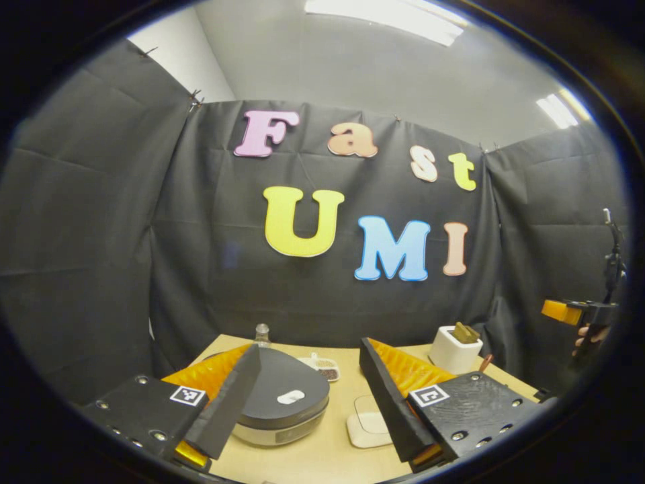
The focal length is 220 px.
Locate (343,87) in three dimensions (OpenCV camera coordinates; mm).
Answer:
(243, -1771, 1609)

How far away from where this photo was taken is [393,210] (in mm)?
975

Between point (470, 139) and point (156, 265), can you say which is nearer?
point (156, 265)

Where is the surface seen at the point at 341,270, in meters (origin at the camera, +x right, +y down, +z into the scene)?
(0.085, 0.142, 0.933)

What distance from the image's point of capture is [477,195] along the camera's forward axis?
1.050 m

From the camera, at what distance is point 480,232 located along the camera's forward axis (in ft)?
3.368

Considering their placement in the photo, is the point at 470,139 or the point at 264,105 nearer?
the point at 264,105

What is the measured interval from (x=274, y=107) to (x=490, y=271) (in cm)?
163.6

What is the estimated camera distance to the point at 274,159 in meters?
0.920

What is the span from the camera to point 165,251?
0.793 m

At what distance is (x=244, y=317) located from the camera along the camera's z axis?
87.4cm

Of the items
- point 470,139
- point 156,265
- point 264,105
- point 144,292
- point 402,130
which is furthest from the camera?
point 470,139

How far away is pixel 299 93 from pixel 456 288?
251.6 cm

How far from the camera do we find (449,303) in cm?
99.6

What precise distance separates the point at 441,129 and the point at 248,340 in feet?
8.072

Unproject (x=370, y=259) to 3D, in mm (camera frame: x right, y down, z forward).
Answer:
(218, 87, 950)

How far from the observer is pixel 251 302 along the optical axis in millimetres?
880

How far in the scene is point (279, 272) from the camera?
0.900 metres

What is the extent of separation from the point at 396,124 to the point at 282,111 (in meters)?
0.645

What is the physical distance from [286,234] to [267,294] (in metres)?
0.313

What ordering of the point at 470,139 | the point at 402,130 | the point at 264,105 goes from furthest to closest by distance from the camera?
1. the point at 470,139
2. the point at 402,130
3. the point at 264,105

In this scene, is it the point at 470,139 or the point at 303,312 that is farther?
the point at 470,139

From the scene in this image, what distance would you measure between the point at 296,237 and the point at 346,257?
23.8cm
